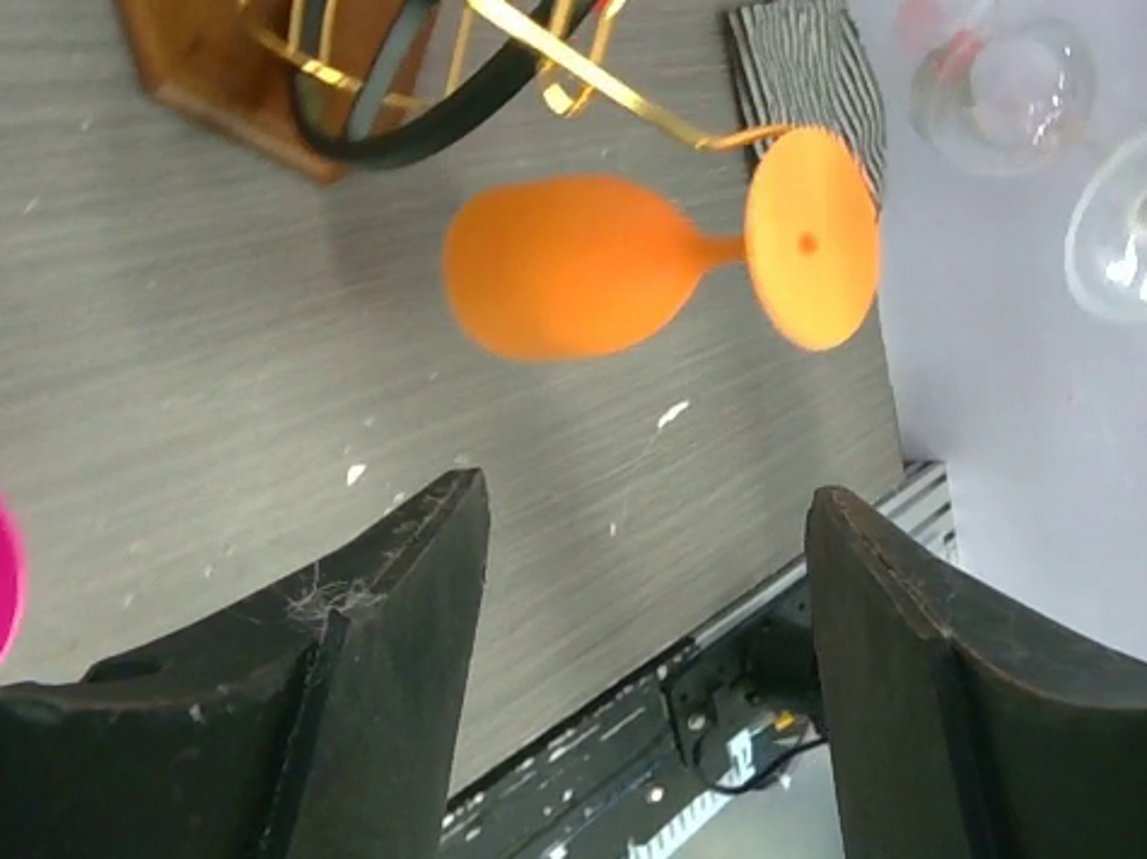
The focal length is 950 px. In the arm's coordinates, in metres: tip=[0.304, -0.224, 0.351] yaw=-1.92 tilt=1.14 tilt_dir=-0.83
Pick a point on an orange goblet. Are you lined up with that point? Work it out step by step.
Orange goblet: at (563, 266)
Spot straight below the gripper: (71, 449)
Error right in the picture ≈ 0.127 m
Error up in the picture ≈ 0.074 m
Picture right, in the arm's axes = (cos(yaw), sin(yaw)) = (cos(-1.92), sin(-1.92)) = (-0.342, -0.940)
Picture up, in the arm's axes = (-sin(yaw), cos(yaw)) = (0.940, -0.342)
Move = error right × picture right + error up × picture up = 0.127 × (-0.342, -0.940) + 0.074 × (0.940, -0.342) = (0.026, -0.145) m
Goal = tip + move = (0.304, -0.224) + (0.026, -0.145) = (0.330, -0.369) m
Length of the move = √(0.026² + (-0.145)²) = 0.147 m
Lined up (within 0.02 m)? 0.147 ≥ 0.02, so no
